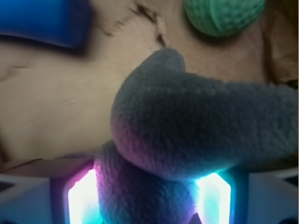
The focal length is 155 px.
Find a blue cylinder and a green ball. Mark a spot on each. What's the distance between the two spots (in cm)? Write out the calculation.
Blue cylinder: pixel (44, 21), depth ~ 5.6 cm
Green ball: pixel (224, 16), depth ~ 6.4 cm
Gap in the image plane ~ 7.5 cm
Depth gap = 6.4 - 5.6 = 0.8 cm
Straight-line distance = sqrt(gap in the image plane**2 + depth gap**2) = sqrt(7.5**2 + 0.8**2) = 7.5 cm
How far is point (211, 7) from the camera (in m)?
0.06
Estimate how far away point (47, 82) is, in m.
0.08
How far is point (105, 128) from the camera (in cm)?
8.5
